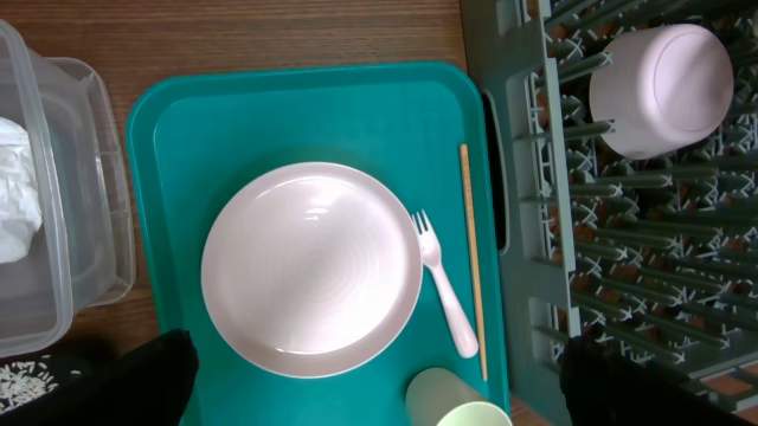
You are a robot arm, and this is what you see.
<question>What is the depth value of the fork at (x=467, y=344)?
[A] 1407 mm
[B] 379 mm
[C] 587 mm
[D] 908 mm</question>
<answer>B</answer>
<question>How far does the arm still need to advance before the fingertips are even with the white plate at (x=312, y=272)?
[A] 215 mm
[B] 110 mm
[C] 56 mm
[D] 419 mm</question>
<answer>A</answer>
<question>How far do the fingertips need to slide left or right to match up with the fork?
[A] 86 mm right
[B] 86 mm left</question>
<answer>A</answer>
<question>how far left or right do the fingers have to go to be in line with the white plate
[A] 60 mm right
[B] 60 mm left</question>
<answer>B</answer>
